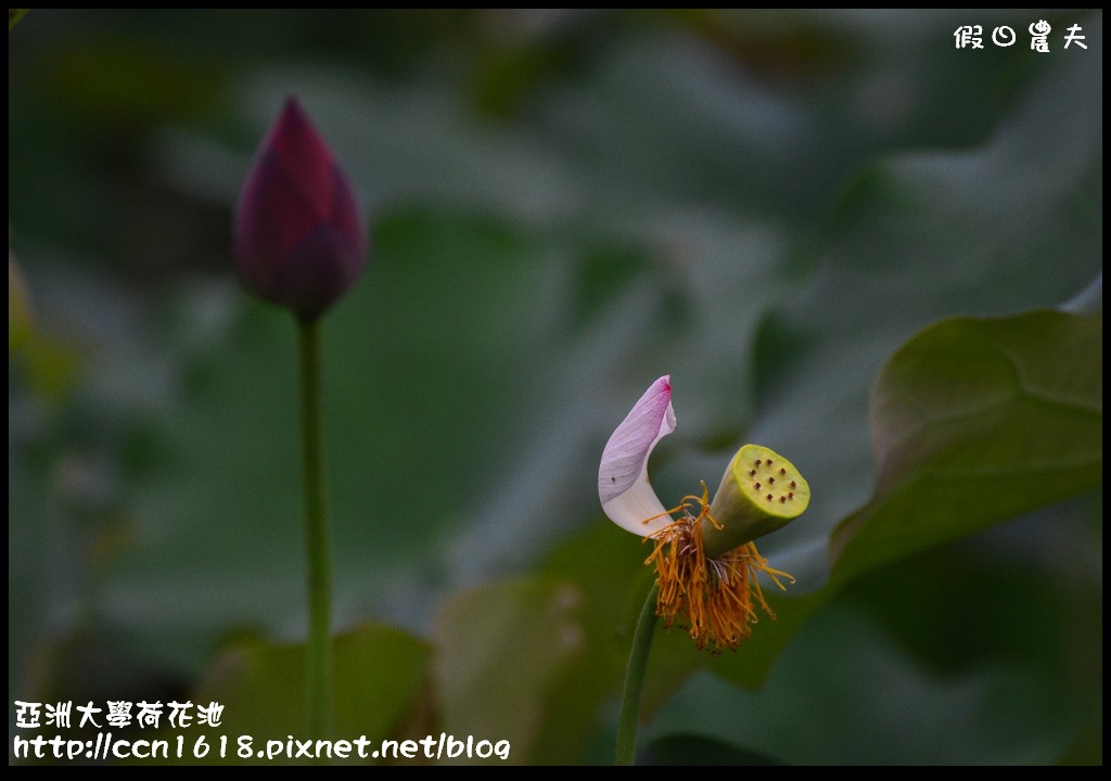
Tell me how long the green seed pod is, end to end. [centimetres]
4.4
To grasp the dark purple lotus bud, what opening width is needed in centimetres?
5.6
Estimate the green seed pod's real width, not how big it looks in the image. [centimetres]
2.8
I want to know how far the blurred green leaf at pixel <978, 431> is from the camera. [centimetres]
81.1
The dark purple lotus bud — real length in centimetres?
10.0
